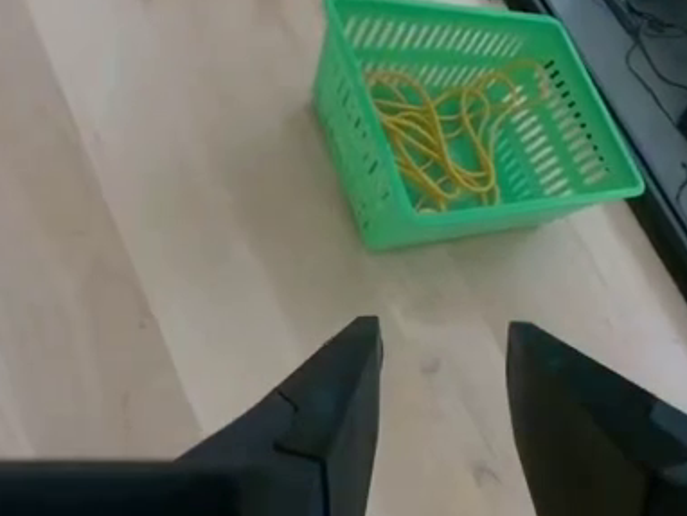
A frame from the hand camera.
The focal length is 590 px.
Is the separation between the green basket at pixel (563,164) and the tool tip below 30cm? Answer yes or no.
yes
